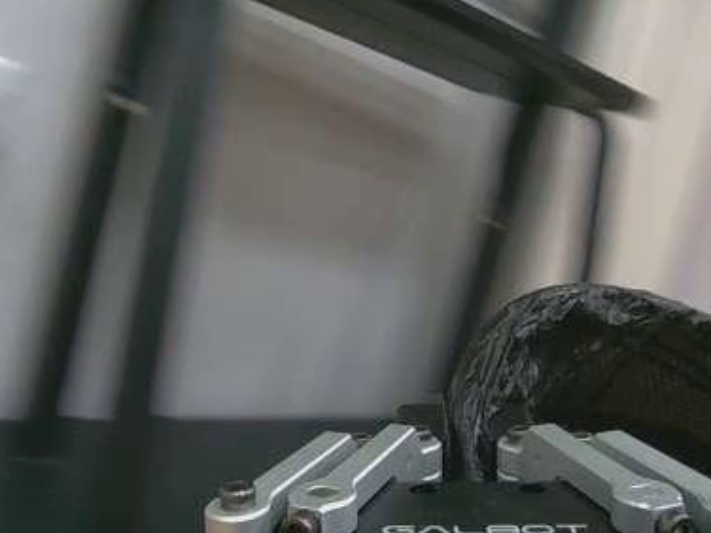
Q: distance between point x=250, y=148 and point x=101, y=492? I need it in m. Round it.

0.46

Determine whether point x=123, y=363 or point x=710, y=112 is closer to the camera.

point x=123, y=363

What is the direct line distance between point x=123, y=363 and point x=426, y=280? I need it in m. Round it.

0.64

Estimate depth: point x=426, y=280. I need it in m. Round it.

1.12

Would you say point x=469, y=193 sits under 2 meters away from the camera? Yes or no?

Yes

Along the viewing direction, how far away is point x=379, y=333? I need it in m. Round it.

1.10

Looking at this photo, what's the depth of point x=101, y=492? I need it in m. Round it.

0.54

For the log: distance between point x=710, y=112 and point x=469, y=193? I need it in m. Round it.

0.44

